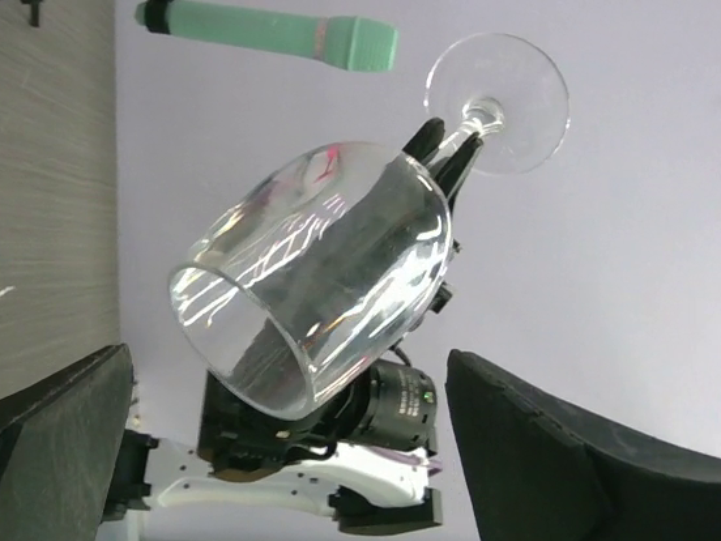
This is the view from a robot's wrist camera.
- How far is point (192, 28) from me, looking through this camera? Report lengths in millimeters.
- 493mm
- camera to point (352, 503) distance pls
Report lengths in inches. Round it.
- 21in
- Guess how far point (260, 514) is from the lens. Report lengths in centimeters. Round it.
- 88cm
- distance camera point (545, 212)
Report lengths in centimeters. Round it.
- 88cm
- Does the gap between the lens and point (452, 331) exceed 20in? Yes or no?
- yes
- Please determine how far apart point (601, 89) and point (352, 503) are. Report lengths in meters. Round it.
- 0.70m
